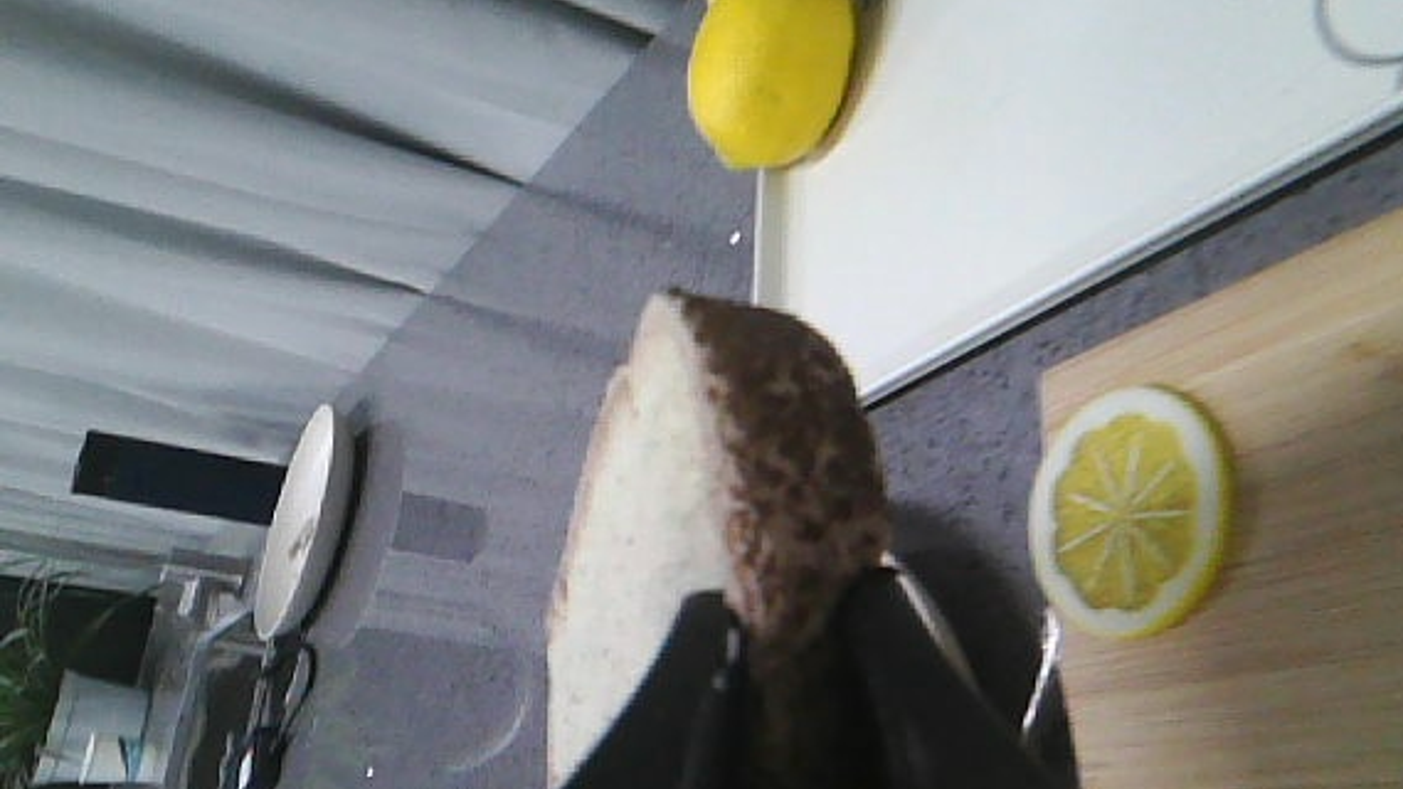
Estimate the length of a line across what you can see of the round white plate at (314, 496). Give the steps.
Real span ≈ 19.5 cm
Edge pixels: (272, 637), (338, 418)
Span in the image = √((338 − 272)² + (637 − 418)²) = 229 px
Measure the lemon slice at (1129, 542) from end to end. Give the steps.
Real span ≈ 5.7 cm
Edge pixels: (1129, 388), (1129, 634)
Span in the image = 634 − 388 = 246 px
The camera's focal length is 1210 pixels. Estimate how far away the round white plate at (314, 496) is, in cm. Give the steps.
Distance = focal length × real span / span in the image = 1210 × 19.5 / 229 = 103.0 cm
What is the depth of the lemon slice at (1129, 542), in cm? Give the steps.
Distance = focal length × real span / span in the image = 1210 × 5.7 / 246 = 28.0 cm
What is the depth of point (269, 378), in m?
1.208
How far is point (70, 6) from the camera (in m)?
0.733
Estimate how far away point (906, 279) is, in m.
0.416
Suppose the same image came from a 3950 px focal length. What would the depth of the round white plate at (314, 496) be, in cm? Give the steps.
Distance = focal length × real span / span in the image = 3950 × 19.5 / 229 = 336.4 cm
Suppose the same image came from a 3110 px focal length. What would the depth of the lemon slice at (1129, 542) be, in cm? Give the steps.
Distance = focal length × real span / span in the image = 3110 × 5.7 / 246 = 72.1 cm
